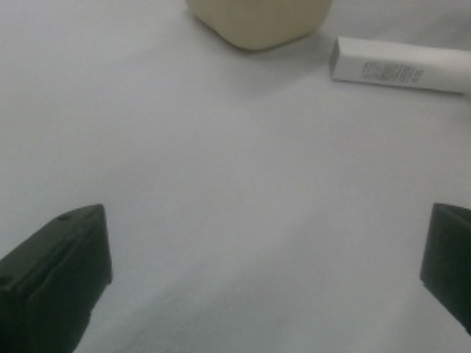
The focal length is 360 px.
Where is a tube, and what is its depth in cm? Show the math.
Pixel: (409, 66)
Endpoints: (407, 88), (412, 45)
Apparent span = √((412 − 407)² + (88 − 45)²) = 43 px
True span ≈ 2.5 cm
Distance = focal length × true span / apparent span = 360 × 2.5 / 43 = 20.9 cm
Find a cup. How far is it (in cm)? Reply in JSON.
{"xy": [261, 20], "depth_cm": 20.4}
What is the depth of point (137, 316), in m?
0.128
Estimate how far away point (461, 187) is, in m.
0.179
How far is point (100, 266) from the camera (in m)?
0.085
